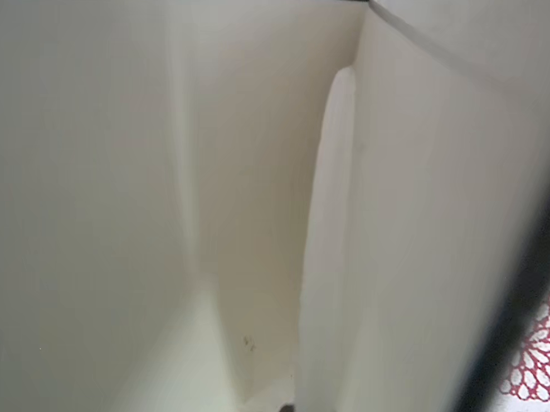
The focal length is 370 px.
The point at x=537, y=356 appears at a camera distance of 41.9 cm.
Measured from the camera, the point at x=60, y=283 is 10.0 cm away.
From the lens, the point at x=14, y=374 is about 9.5 cm away.
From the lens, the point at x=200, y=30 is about 11.8 cm away.
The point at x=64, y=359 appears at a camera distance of 10.4 cm.
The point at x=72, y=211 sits 9.8 cm from the camera.
